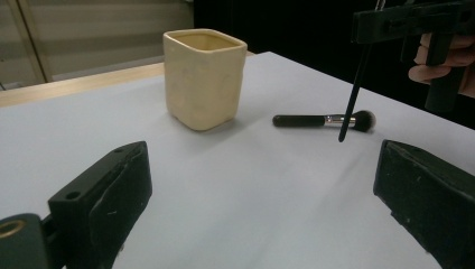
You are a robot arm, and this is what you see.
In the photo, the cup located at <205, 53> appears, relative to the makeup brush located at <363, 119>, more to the left.
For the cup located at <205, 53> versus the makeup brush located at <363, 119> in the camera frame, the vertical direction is up.
